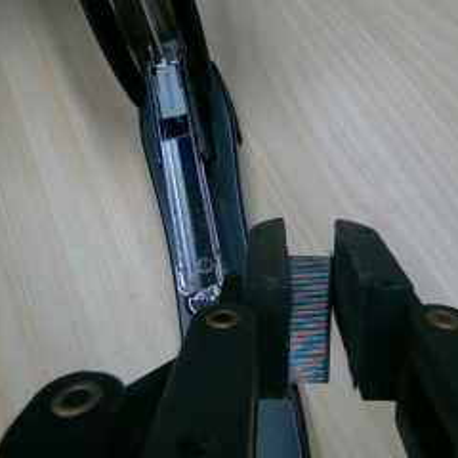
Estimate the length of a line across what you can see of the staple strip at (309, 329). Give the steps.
Real span ≈ 3.0 cm
Opposite edges: (309, 382), (311, 256)
Apparent span = √((311 - 309)² + (382 - 256)²) = 126 px
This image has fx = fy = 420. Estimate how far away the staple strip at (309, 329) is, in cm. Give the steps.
Distance from the camera = focal length · real span / apparent span = 420 · 3.0 / 126 = 10.0 cm
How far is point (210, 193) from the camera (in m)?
0.192
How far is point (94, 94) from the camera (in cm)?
25.3
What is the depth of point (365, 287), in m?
0.076
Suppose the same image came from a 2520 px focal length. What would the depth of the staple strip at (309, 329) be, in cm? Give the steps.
Distance from the camera = focal length · real span / apparent span = 2520 · 3.0 / 126 = 60.0 cm
